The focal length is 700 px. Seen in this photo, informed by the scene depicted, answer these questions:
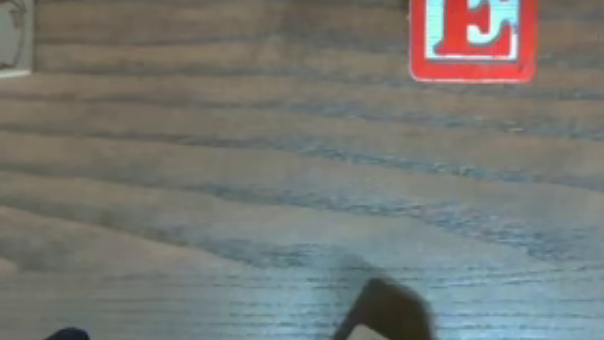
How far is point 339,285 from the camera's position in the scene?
21.4cm

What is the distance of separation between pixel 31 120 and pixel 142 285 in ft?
0.20

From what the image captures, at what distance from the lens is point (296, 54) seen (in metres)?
0.20

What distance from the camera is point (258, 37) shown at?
8.03 inches

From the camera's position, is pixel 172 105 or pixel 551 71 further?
pixel 172 105

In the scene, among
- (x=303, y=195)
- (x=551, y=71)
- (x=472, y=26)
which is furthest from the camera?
(x=303, y=195)

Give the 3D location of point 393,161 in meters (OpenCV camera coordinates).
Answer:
(0.027, -0.003, 0.204)

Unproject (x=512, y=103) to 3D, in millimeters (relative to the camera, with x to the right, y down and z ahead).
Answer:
(60, -19, 194)

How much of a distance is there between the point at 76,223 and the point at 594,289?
159mm

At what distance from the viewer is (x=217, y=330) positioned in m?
0.22

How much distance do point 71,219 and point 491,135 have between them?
0.13 m

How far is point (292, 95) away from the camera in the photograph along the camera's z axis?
0.20 meters

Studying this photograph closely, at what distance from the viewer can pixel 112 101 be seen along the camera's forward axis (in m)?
0.22

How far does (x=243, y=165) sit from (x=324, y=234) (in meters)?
0.03

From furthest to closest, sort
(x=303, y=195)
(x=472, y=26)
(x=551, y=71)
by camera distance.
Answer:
(x=303, y=195) → (x=551, y=71) → (x=472, y=26)

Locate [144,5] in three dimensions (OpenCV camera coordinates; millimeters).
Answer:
(-47, -49, 208)

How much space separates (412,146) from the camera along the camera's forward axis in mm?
202

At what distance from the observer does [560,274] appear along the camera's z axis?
20.1cm

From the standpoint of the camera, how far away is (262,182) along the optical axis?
0.21 metres

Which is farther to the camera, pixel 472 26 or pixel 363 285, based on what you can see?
pixel 363 285

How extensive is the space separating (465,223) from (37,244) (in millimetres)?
135

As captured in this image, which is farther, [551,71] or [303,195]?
[303,195]
